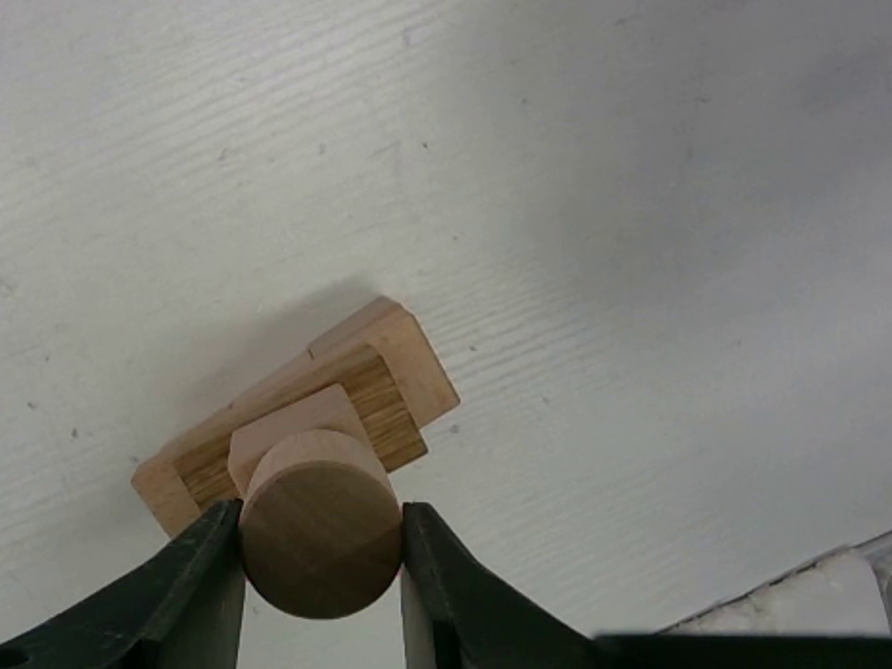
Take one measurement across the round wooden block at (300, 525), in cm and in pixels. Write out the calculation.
Real span ≈ 2.8 cm
Endpoints: (240, 525), (401, 525)
Apparent span = 401 − 240 = 161 px
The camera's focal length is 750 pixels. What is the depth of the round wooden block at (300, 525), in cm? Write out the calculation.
Depth = focal length × real span ÷ apparent span = 750 × 2.8 ÷ 161 = 13.0 cm
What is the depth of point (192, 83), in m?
0.219
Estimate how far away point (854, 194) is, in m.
0.250
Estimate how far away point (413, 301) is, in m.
0.243
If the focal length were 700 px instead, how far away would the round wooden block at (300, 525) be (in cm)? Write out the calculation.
Depth = focal length × real span ÷ apparent span = 700 × 2.8 ÷ 161 = 12.2 cm
